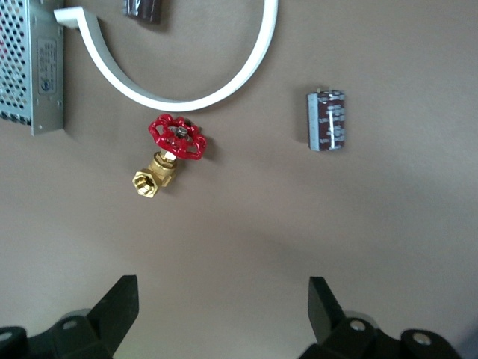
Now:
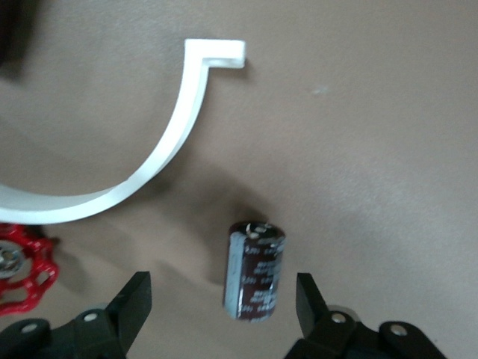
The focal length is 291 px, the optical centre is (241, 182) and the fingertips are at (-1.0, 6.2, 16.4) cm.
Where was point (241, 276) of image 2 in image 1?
[318, 119]
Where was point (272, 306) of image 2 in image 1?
[343, 139]
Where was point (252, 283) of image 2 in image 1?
[326, 122]
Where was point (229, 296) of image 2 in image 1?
[312, 137]
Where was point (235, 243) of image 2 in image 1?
[311, 99]
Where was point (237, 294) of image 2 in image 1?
[318, 133]
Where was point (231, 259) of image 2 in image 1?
[310, 110]
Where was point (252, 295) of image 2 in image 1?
[327, 130]
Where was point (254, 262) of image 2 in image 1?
[325, 106]
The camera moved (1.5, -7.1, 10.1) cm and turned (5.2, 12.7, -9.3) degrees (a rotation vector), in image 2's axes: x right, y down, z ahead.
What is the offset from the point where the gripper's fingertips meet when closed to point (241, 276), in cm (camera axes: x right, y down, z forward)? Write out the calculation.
Same point in image 1: (318, 119)
Lens distortion: small
Corrected for the turn = (318, 119) rotated by (-5.2, -12.7, 9.3) degrees = (258, 155)
Shift in y = 155 - 276 = -121 px
Pixels from centre = 155 - 182 = -27 px
Depth = (focal length · move down - pixels from centre · move ahead) / shift = (291 · (-7.1) - (-27) · 10.1) / (-121) = (-2066.1 - (-272.7)) / (-121) = -1793.4 / (-121) = 14.8 cm
Right of the camera = (x - centre x) · depth / focal length = (241 - 241) · 14.8 / 291 = 0.0 cm
Down from the camera = (y - centre y) · depth / focal length = (276 - 182) · 14.8 / 291 = 4.8 cm
From the fingertips = (right, down, depth) - fingertips = (0.0, 4.8, 14.8) - (-1.0, 6.2, 16.4) = (1.0, -1.4, -1.6) cm
Between the fingers? maybe
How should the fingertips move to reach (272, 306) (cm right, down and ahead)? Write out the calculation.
Same point in image 1: (343, 139)
Lens distortion: small
Corrected for the turn = (343, 139) rotated by (-5.2, -12.7, 9.3) degrees = (278, 178)
Shift in y = 178 - 306 = -128 px
Pixels from centre = 178 - 182 = -4 px
Depth = (focal length · move down - pixels from centre · move ahead) / shift = (291 · (-7.1) - (-4) · 10.1) / (-128) = (-2066.1 - (-40.4)) / (-128) = -2025.7 / (-128) = 15.8 cm
Right of the camera = (x - centre x) · depth / focal length = (272 - 241) · 15.8 / 291 = 1.7 cm
Down from the camera = (y - centre y) · depth / focal length = (306 - 182) · 15.8 / 291 = 6.7 cm
From the fingertips = (right, down, depth) - fingertips = (1.7, 6.7, 15.8) - (-1.0, 6.2, 16.4) = (2.7, 0.5, -0.6) cm
Between the fingers? maybe
